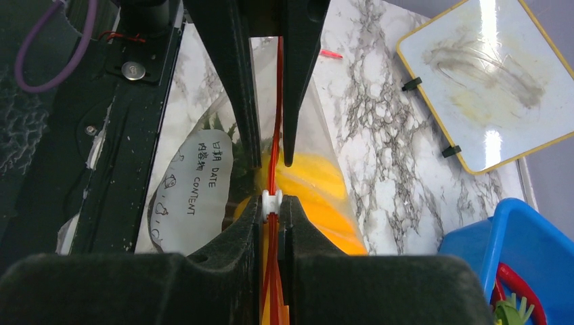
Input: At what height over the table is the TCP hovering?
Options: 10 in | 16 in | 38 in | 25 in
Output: 10 in
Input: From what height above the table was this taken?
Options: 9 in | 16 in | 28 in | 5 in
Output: 16 in
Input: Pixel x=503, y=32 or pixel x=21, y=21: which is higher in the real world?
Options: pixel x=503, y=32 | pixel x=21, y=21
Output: pixel x=503, y=32
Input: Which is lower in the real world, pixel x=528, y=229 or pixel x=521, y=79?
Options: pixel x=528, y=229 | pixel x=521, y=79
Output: pixel x=528, y=229
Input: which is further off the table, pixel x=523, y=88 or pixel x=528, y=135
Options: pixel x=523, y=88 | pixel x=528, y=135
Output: pixel x=523, y=88
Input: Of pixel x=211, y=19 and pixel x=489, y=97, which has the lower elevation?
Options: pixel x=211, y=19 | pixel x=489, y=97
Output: pixel x=489, y=97
